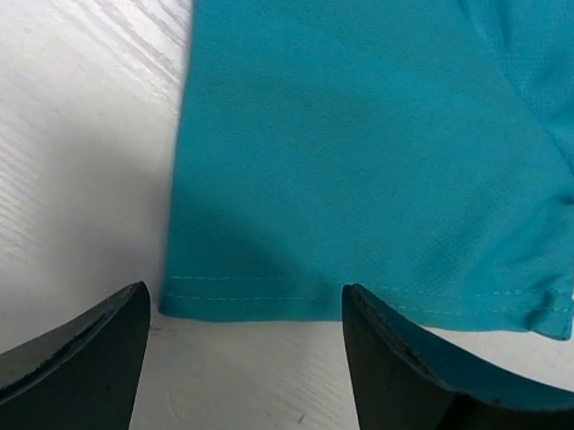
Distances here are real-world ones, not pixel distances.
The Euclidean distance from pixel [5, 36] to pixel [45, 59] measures 0.011 m.
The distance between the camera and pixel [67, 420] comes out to 0.085 m.
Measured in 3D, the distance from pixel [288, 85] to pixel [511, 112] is 0.075 m.
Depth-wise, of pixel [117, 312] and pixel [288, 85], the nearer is pixel [117, 312].
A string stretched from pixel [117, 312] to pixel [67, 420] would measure 0.033 m.
